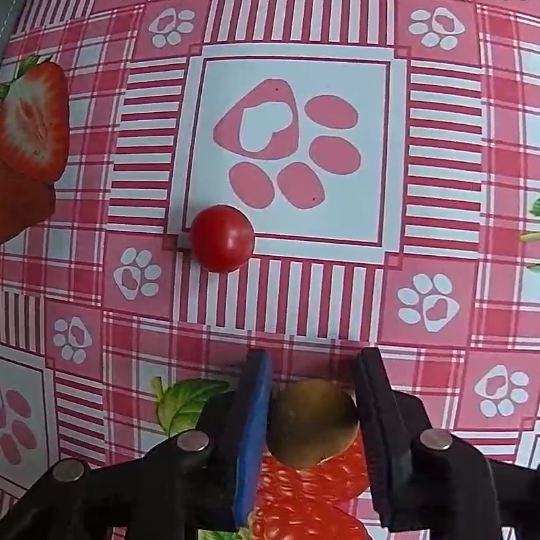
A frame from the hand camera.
To fit around the red cherry tomato at pixel <221, 233>, the fingers should spread 2 cm.
From the red cherry tomato at pixel <221, 233> to the tan round fruit at pixel <312, 416> it is 6 cm.
